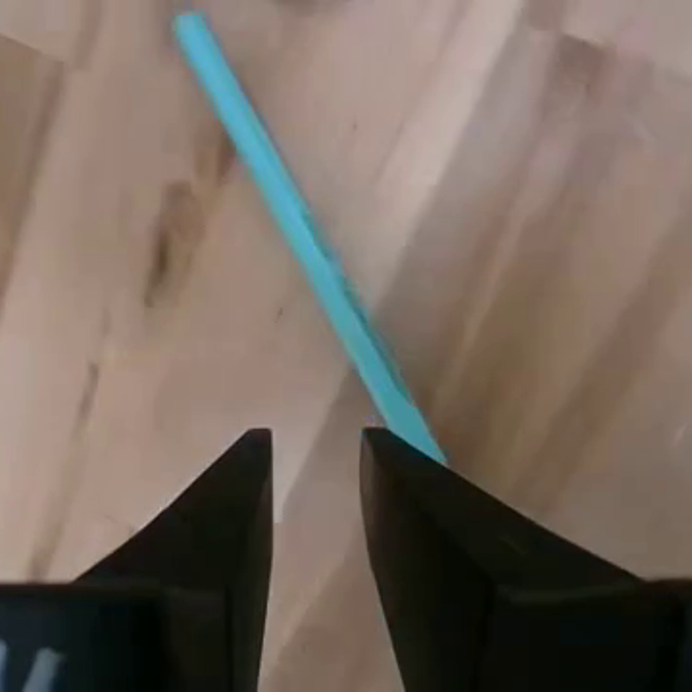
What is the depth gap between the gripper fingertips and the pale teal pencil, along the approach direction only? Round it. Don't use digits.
six centimetres

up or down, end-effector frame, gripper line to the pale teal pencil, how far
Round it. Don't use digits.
up seven centimetres

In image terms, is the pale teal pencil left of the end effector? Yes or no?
yes

